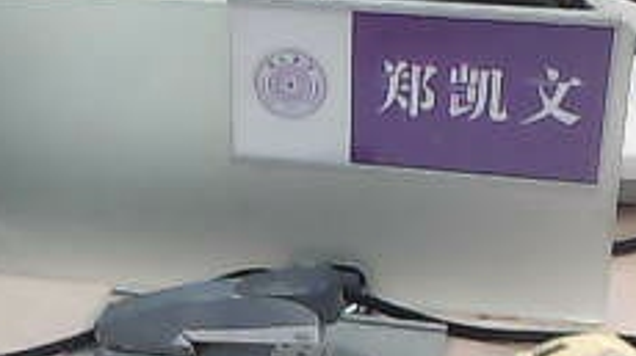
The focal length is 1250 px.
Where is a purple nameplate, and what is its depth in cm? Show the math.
Location: (454, 92)
Edge pixels: (352, 83), (603, 105)
Span in the image = √((603 − 352)² + (105 − 83)²) = 252 px
Real span ≈ 11.7 cm
Distance = focal length × real span / span in the image = 1250 × 11.7 / 252 = 58.0 cm
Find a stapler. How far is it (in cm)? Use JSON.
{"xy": [244, 332], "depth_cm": 58.3}
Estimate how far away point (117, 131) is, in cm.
64.9
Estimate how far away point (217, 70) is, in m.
0.618
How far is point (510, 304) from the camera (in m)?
0.646
